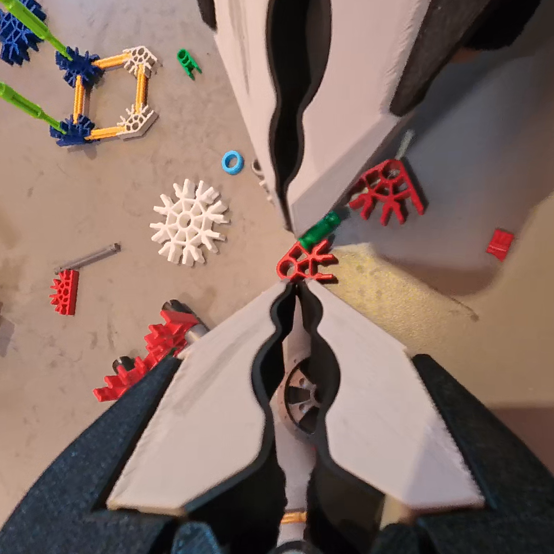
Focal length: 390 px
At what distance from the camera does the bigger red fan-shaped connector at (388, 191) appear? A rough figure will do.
15 cm
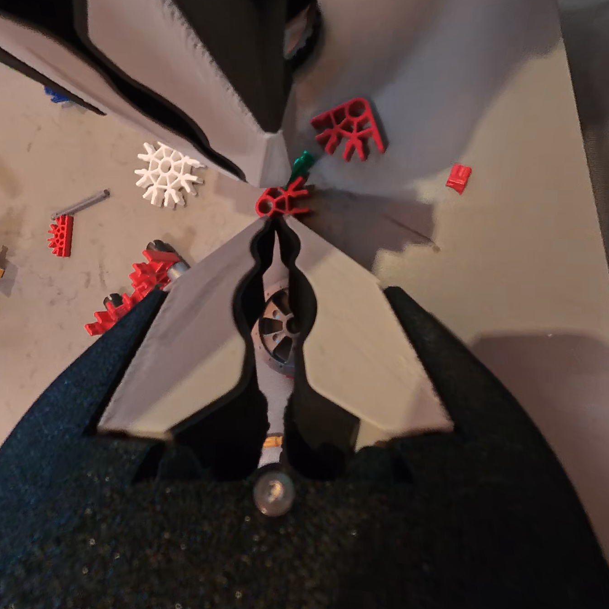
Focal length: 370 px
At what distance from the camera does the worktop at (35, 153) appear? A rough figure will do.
20 cm
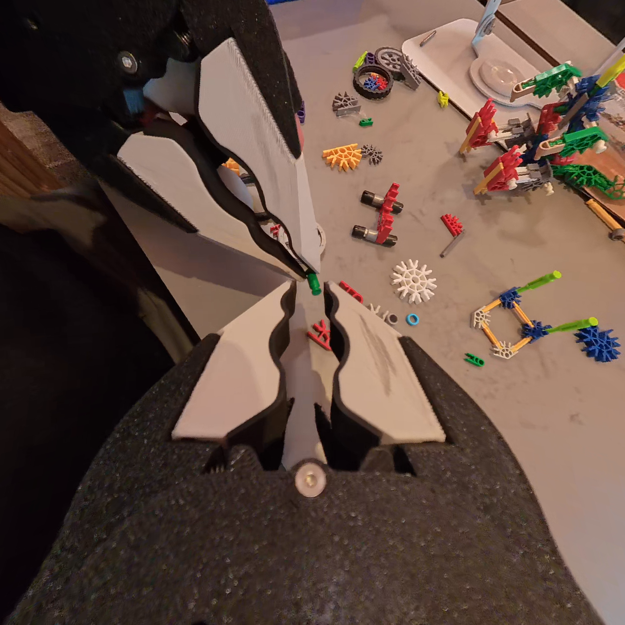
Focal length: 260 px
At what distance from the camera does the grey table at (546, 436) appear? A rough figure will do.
20 cm
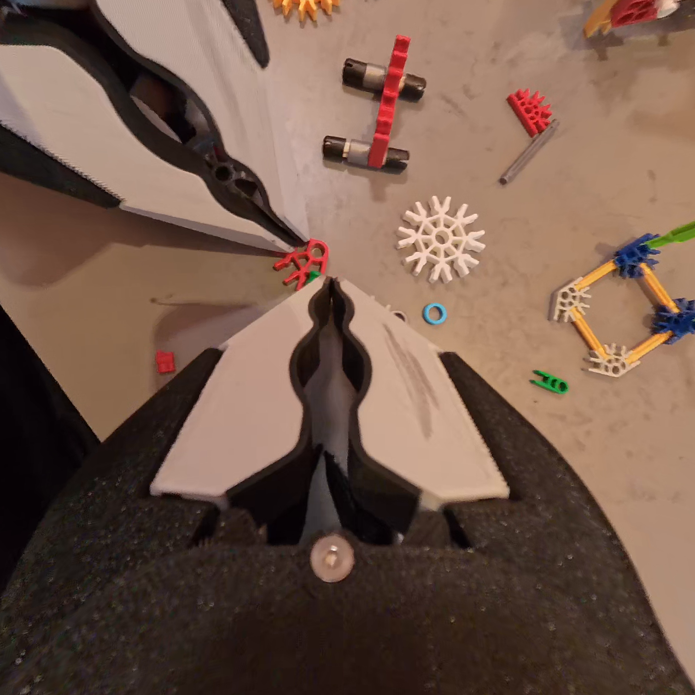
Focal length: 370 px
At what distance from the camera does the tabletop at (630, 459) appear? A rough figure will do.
17 cm
